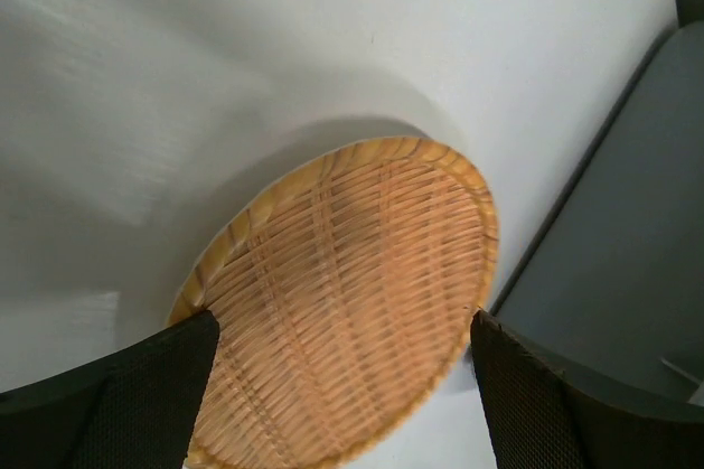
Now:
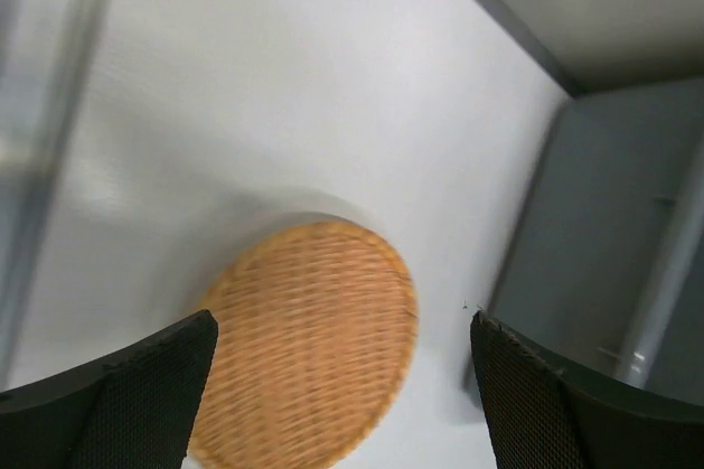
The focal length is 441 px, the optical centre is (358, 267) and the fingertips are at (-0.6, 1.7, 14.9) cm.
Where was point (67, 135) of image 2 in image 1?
out of view
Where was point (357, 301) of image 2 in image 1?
[418, 261]
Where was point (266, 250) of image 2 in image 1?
[305, 185]
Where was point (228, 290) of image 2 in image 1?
[239, 249]
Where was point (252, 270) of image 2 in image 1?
[276, 217]
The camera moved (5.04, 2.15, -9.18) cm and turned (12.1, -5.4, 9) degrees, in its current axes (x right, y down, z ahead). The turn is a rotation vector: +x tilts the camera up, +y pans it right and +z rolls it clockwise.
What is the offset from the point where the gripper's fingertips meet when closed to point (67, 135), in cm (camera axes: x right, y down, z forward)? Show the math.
Same point in image 1: out of view, so can't triangulate
Estimated depth: about 18.9 cm
Right of the camera = (x - centre x) * depth / focal length = (67 - 358) * 18.9 / 441 = -12.5 cm
Down from the camera = (y - centre y) * depth / focal length = (135 - 267) * 18.9 / 441 = -5.7 cm
Offset = (right, down, depth) - fingertips = (-12.5, -5.7, 18.9) - (-0.6, 1.7, 14.9) = (-11.9, -7.4, 4.0) cm
Is that point where the fingertips would close? no
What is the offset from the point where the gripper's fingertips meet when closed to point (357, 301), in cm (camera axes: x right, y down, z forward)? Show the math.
Same point in image 1: (418, 261)
Lens distortion: small
With the camera's turn undone = (418, 261) rotated by (-12.1, 5.4, -9) degrees = (468, 343)
Shift in x = 468 - 357 = 111 px
Pixels from centre = 468 - 358 = 110 px
Depth = (focal length * move right - pixels from centre * move ahead) / shift = (441 * 5.04 - 110 * (-9.18)) / 111 = (2222.64 - (-1009.8)) / 111 = 3232.44 / 111 = 29.1 cm
Right of the camera = (x - centre x) * depth / focal length = (357 - 358) * 29.1 / 441 = -0.1 cm
Down from the camera = (y - centre y) * depth / focal length = (301 - 267) * 29.1 / 441 = 2.2 cm
Offset = (right, down, depth) - fingertips = (-0.1, 2.2, 29.1) - (-0.6, 1.7, 14.9) = (0.5, 0.5, 14.2) cm
Is that point where the fingertips would close? no
